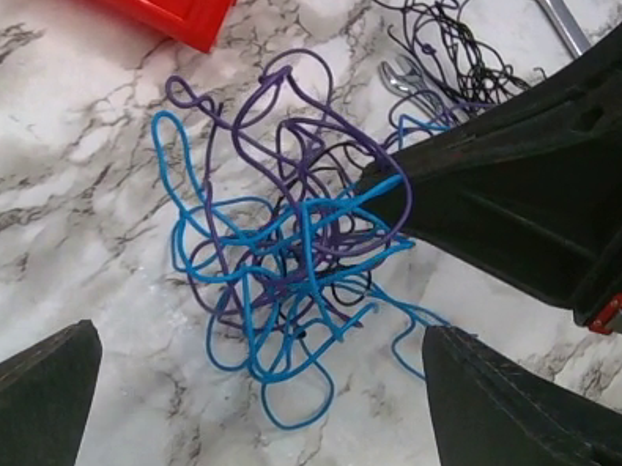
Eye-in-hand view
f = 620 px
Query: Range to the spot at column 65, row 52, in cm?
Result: About 28.9 centimetres
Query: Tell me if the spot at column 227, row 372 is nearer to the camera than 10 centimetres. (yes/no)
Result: No
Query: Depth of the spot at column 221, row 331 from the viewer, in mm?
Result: About 268 millimetres
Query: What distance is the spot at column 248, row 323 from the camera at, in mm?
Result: About 262 millimetres
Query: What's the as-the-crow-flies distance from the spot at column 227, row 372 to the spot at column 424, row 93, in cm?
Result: About 20.1 centimetres
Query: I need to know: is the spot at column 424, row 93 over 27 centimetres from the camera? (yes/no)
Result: Yes
